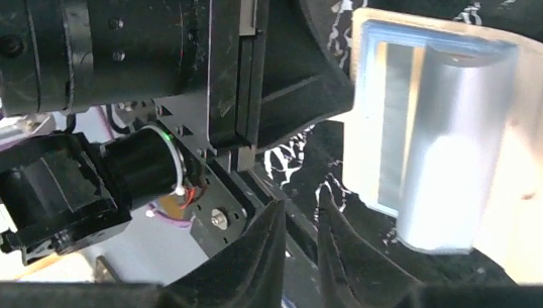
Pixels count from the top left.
Compared with the spot at pixel x=534, y=288, the spot at pixel x=481, y=179 is farther from the lens by 15.4 centimetres.
The Euclidean distance from the spot at pixel x=334, y=167 to the spot at pixel x=534, y=288 measures 23.4 centimetres.
From the lens, the spot at pixel x=39, y=72 is about 12.0 centimetres away.
A straight line from the spot at pixel x=481, y=179 to the spot at pixel x=174, y=112 would be 13.3 centimetres long.
A straight line from the spot at pixel x=528, y=29 to the spot at pixel x=39, y=72 would be 16.7 centimetres long.
Looking at the spot at pixel x=528, y=29 and the spot at pixel x=334, y=167, the camera sits closer to the spot at pixel x=528, y=29.
Seen from the camera, the spot at pixel x=174, y=112 lies at a depth of 17.0 centimetres.
In this image, the depth of the spot at pixel x=459, y=180 is roughly 18.9 centimetres.
